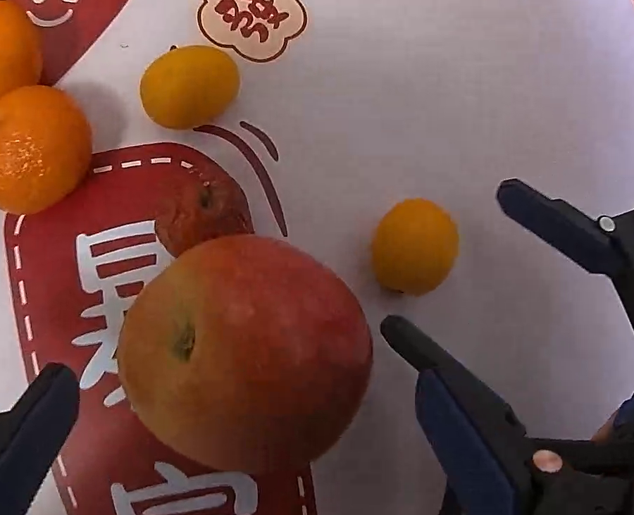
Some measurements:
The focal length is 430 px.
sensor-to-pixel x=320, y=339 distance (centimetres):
10.2
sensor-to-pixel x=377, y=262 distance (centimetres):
15.6
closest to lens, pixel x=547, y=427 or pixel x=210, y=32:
pixel x=210, y=32
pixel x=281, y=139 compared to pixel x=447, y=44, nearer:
pixel x=281, y=139
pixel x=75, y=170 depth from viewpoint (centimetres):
12.0
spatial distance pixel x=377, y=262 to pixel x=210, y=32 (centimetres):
11.8
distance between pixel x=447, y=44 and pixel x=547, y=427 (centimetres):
20.3
